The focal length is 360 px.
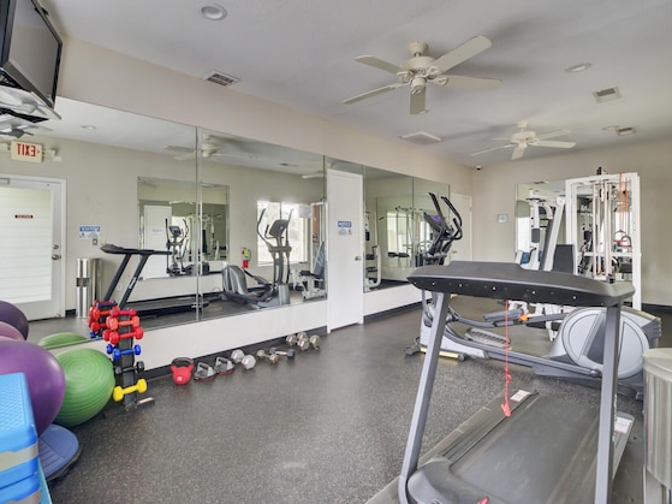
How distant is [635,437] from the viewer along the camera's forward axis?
2347mm

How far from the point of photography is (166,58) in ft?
11.0

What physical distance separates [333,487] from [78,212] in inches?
131

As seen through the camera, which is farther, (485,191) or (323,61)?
(485,191)

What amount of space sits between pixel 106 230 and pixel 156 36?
1.86m

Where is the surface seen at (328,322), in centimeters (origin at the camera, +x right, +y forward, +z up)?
(-11, 521, -102)

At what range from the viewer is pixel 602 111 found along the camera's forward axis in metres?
5.00

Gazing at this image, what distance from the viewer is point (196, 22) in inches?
112

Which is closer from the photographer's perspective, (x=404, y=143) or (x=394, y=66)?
(x=394, y=66)

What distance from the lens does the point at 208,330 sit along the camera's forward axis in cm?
390

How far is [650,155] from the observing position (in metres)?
6.73

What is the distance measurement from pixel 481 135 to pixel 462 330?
3341 millimetres

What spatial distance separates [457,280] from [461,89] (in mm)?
3419

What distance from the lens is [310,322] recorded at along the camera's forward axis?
4963mm

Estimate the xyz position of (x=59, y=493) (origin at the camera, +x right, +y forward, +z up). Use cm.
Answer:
(-144, 187, -126)

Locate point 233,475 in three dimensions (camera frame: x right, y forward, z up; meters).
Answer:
(-0.57, 2.03, -1.25)

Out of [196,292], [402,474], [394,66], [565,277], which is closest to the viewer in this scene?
[565,277]

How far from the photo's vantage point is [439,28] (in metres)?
2.98

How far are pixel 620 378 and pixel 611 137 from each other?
5121 mm

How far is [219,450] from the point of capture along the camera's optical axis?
89.7 inches

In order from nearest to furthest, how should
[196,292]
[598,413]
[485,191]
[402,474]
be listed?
[402,474] → [598,413] → [196,292] → [485,191]

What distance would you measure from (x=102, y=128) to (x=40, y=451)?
2702 mm

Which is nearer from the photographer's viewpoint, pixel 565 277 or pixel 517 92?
pixel 565 277
